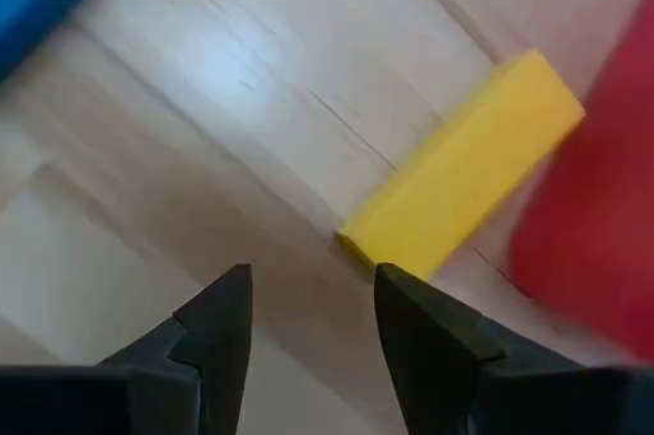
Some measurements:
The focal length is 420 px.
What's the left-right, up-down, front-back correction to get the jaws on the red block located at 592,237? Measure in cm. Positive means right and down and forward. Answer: (7.3, -1.2, 0.3)
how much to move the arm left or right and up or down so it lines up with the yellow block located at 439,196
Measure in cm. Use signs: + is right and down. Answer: (3.6, -1.9)
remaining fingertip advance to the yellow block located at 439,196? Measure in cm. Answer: 1.4
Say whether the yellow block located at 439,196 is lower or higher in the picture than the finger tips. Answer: higher
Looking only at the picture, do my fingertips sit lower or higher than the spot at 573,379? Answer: higher
